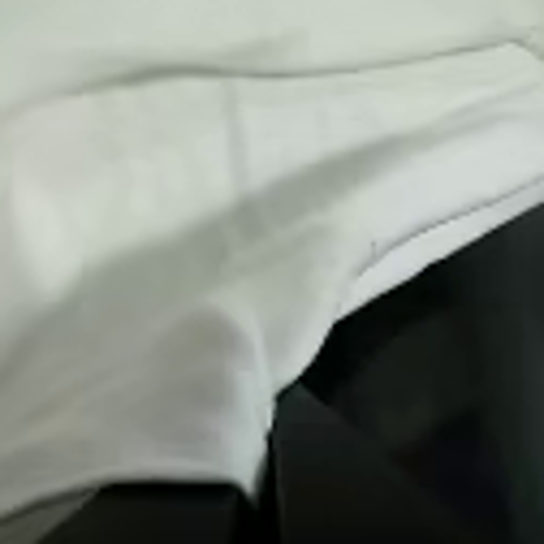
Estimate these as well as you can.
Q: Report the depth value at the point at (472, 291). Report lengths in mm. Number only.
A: 616
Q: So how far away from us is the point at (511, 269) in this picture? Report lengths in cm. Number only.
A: 66.1
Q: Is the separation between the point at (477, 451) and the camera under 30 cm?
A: no
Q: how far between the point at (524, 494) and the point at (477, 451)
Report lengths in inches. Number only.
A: 2.8
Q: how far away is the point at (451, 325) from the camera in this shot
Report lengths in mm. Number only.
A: 591
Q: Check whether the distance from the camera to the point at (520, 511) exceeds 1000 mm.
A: no
